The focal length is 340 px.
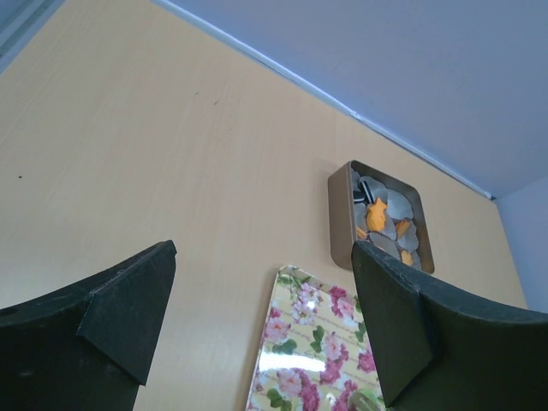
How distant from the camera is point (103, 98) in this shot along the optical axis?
0.447 meters

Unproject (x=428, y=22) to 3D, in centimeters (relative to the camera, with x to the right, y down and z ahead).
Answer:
(27.2, -33.6, 59.3)

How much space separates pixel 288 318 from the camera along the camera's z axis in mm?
449

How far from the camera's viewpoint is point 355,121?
0.755 metres

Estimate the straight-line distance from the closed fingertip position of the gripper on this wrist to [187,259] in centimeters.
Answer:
28.9

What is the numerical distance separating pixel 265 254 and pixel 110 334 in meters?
0.387

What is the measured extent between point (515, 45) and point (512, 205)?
0.502 meters

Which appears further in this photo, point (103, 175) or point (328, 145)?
point (328, 145)

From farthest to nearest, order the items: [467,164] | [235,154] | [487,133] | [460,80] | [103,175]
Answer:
[467,164] > [487,133] > [460,80] > [235,154] > [103,175]

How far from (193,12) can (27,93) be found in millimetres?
352

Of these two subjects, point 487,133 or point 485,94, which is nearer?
point 485,94

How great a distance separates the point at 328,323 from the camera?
479 millimetres

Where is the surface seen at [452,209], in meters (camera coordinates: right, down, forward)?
(0.431, -0.002, 0.815)

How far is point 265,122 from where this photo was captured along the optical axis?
0.595 meters

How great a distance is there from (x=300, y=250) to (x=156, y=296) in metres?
0.396

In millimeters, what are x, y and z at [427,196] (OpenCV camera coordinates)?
(354, -32, 780)

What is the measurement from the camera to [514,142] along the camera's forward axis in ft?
2.663

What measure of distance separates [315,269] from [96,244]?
0.990 ft

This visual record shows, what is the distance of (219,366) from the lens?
38.1cm

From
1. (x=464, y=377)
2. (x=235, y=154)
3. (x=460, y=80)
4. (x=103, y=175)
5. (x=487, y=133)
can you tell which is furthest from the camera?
(x=487, y=133)

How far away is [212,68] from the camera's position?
583 mm

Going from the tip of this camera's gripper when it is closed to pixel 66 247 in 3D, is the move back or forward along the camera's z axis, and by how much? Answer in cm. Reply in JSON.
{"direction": "forward", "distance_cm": 20.2}

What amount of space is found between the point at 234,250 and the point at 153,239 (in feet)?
0.347

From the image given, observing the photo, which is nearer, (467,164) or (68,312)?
(68,312)

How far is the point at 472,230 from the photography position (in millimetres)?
824

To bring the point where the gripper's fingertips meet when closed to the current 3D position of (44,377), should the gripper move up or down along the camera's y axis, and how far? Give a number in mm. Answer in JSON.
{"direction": "down", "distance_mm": 18}

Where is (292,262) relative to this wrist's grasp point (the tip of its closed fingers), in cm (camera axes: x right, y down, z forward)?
(3.0, 6.1, 34.8)
